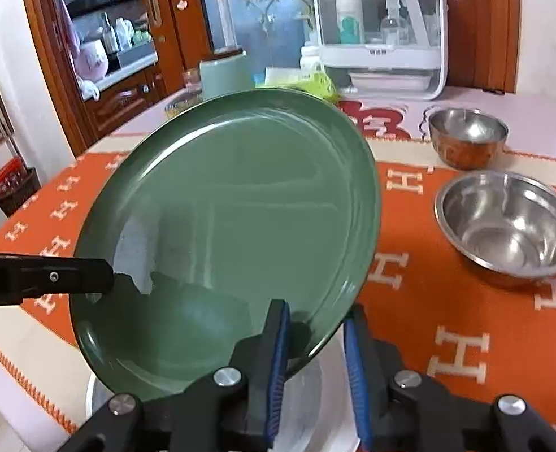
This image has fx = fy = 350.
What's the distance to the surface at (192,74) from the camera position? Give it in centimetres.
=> 85.5
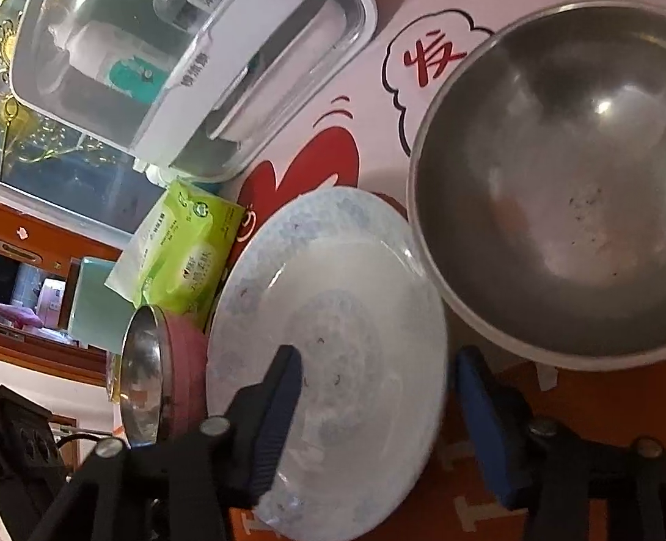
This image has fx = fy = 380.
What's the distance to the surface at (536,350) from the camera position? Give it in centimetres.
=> 7.1
